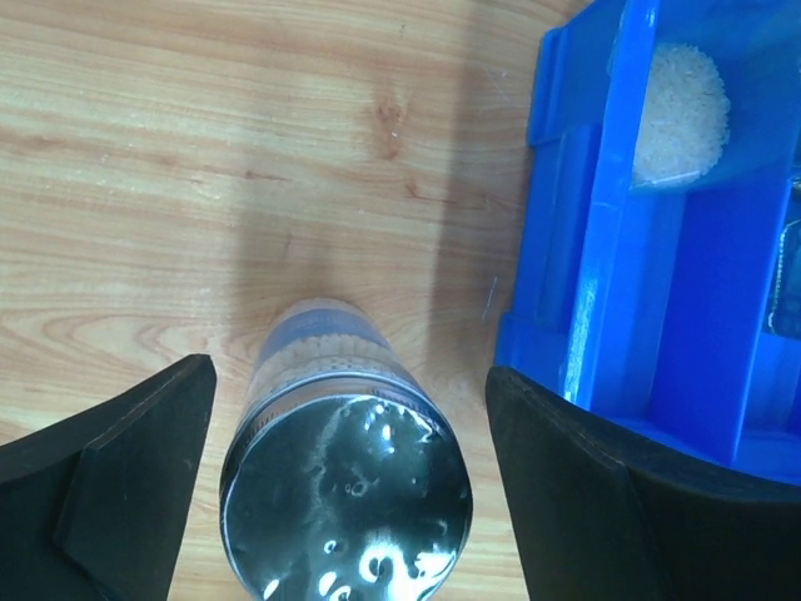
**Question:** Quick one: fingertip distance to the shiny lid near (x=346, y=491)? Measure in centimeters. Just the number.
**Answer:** 4.0

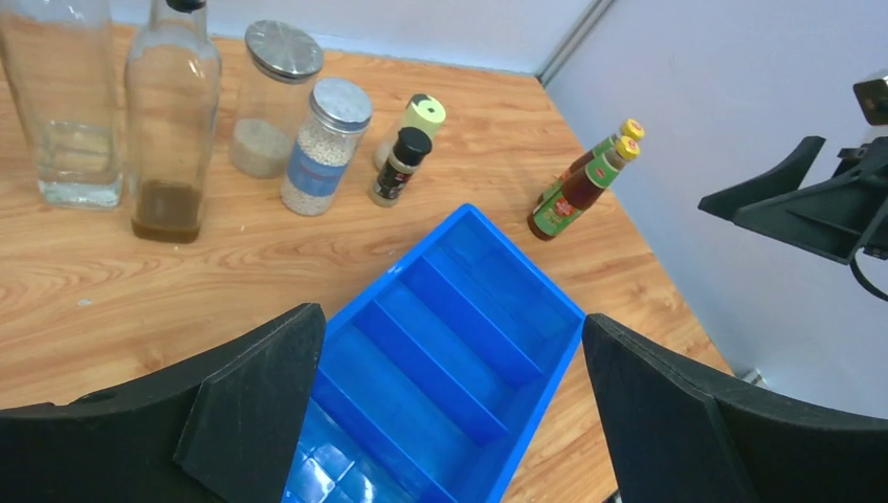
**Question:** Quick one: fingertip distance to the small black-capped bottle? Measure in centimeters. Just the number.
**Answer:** 37.3

